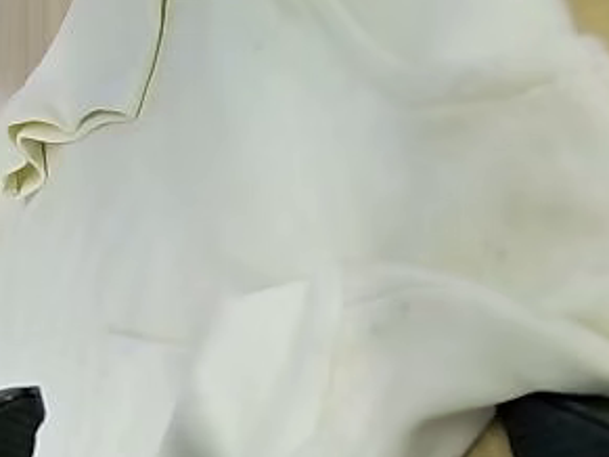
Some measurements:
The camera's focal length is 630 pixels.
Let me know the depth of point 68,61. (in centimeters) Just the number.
28.2

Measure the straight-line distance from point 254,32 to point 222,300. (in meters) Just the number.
0.082

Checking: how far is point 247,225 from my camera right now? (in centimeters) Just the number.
16.7

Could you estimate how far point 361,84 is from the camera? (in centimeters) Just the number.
15.6

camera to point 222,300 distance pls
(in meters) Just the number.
0.164

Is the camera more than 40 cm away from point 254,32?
No

